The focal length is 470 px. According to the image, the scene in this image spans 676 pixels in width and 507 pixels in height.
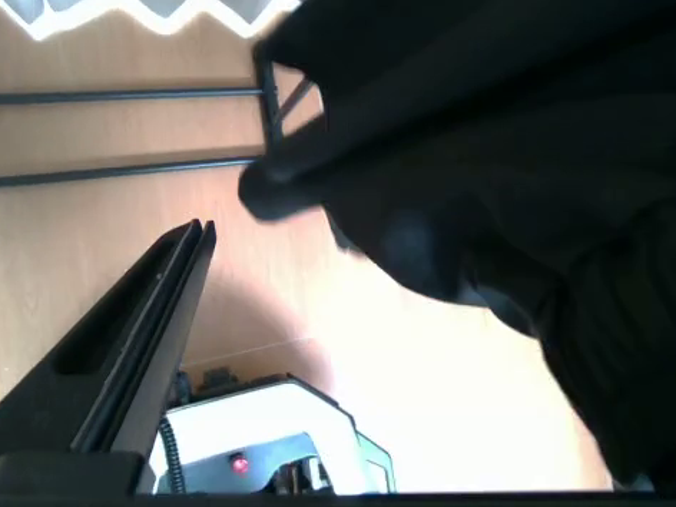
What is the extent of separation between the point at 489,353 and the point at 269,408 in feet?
2.414

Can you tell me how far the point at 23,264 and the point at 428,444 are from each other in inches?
41.23

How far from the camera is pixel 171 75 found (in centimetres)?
106.6

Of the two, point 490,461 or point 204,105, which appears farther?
point 490,461

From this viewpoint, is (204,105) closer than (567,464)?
Yes

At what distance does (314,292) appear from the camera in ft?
3.816

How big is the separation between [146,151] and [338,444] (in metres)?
0.741

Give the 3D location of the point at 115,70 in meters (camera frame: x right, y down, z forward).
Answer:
(-0.483, -0.397, 1.025)

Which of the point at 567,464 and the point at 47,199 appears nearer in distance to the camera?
the point at 47,199

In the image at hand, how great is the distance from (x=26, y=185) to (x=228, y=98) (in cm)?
46.2

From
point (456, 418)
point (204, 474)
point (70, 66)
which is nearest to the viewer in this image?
point (204, 474)

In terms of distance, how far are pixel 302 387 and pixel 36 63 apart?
85.2cm

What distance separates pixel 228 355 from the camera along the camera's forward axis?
3.536 feet

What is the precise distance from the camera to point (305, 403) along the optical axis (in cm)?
89.4

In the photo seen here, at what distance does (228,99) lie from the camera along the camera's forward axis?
3.645ft

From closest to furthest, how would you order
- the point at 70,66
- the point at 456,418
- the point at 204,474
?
1. the point at 204,474
2. the point at 70,66
3. the point at 456,418

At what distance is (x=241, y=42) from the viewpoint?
1.129 meters

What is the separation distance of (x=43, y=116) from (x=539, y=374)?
1.443 meters

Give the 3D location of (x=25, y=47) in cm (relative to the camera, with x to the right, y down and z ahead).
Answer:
(-63.8, -42.0, 96.4)

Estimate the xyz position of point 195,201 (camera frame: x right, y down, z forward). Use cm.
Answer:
(-32.2, -11.9, 107.1)

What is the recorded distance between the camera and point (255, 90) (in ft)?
3.693

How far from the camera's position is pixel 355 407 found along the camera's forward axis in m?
1.187

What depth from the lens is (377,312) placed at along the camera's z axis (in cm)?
122.4
